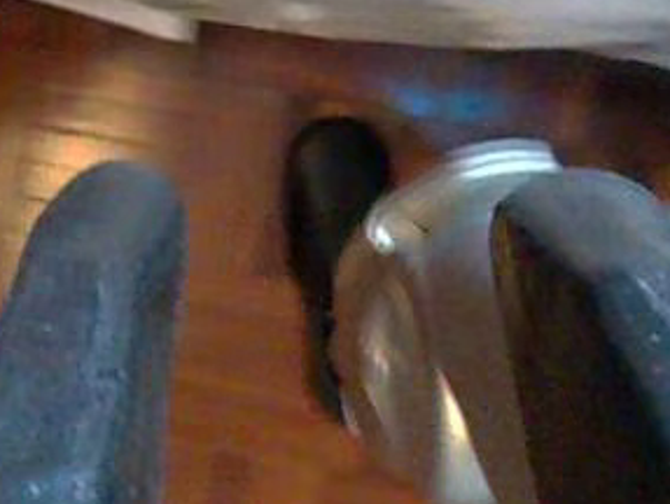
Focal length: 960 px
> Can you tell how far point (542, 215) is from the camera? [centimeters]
9.2 centimeters.
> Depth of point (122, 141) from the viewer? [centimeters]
62.0 centimeters.
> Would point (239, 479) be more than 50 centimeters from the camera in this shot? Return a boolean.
True
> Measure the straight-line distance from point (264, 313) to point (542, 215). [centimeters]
56.1 centimeters.
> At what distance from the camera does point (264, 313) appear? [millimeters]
647 millimeters.
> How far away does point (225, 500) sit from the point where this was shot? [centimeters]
68.5 centimeters.
